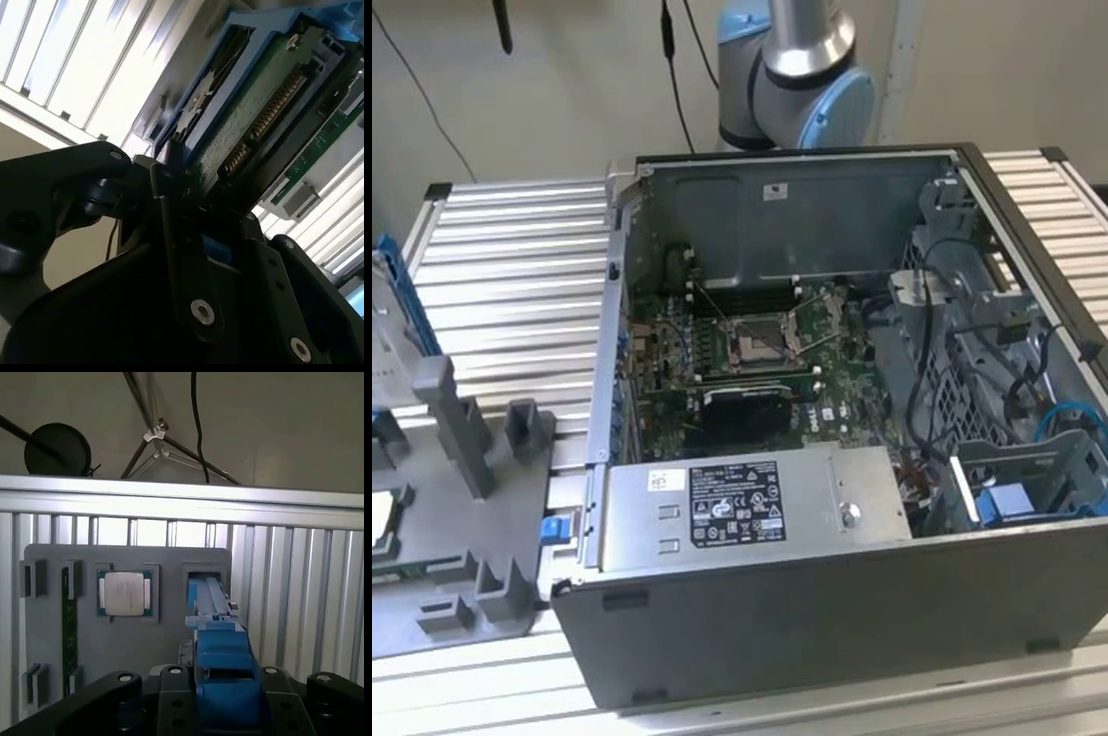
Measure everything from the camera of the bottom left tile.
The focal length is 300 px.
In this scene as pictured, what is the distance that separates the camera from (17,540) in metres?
0.305

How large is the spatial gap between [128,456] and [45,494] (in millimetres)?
851

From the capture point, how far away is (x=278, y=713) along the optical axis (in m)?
0.083

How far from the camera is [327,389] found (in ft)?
3.572

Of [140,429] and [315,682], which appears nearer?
[315,682]

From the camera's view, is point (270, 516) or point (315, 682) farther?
point (270, 516)

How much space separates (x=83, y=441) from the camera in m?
1.071

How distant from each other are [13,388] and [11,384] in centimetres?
1.5

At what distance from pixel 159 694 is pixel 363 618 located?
286mm

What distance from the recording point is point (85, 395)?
1092mm

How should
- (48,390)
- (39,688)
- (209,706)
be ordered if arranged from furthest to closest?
(48,390), (39,688), (209,706)

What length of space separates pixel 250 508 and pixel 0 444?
1145 mm

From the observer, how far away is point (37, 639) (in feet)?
0.976

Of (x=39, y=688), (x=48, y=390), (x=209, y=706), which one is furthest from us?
(x=48, y=390)

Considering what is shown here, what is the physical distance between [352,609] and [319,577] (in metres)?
0.048

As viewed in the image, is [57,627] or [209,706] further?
[57,627]

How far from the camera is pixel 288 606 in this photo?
0.305 metres

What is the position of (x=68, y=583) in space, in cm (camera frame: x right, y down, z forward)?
(-10.7, 2.7, 28.4)

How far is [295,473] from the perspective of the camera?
3.587 ft

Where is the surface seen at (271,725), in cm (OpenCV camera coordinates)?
(2.5, 4.7, 8.0)

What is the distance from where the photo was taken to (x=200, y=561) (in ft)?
0.953

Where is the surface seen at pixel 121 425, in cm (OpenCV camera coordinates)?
(-21.8, -46.3, 109.3)

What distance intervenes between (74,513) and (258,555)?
0.190m
